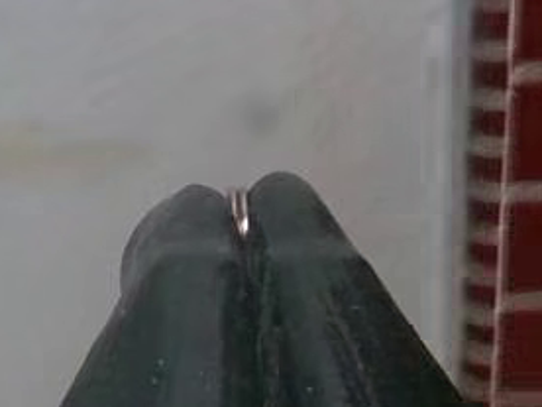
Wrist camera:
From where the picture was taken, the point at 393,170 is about 37.8 cm away.
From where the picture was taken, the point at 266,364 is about 6.8 cm away.
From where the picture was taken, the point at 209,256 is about 7.6 cm away.
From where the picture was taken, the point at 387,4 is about 35.2 cm away.
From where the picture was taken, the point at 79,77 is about 37.3 cm away.
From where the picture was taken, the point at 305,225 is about 8.4 cm away.
